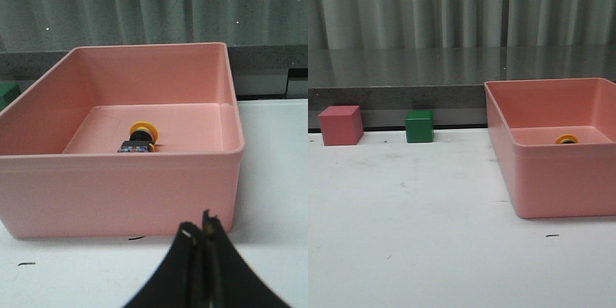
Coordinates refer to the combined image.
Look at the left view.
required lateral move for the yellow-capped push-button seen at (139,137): left
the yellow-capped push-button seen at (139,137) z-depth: 42.5 cm
